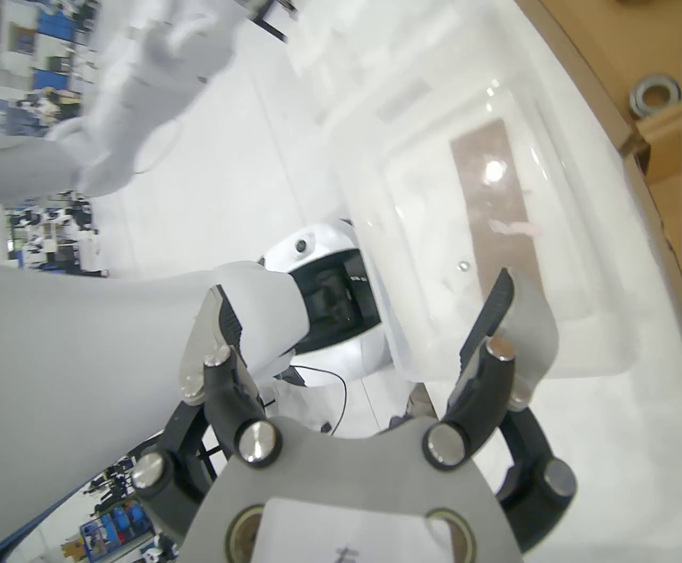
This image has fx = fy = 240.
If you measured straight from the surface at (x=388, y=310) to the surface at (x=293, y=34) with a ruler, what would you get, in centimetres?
49.3 cm

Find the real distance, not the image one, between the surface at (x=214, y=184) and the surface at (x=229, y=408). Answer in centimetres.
198.5 cm

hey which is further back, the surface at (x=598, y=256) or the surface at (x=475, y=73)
the surface at (x=475, y=73)

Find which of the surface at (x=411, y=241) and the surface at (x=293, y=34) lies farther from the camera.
the surface at (x=293, y=34)

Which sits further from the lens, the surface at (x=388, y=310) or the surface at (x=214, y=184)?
the surface at (x=214, y=184)

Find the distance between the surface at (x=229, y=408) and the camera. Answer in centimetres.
6.5 cm

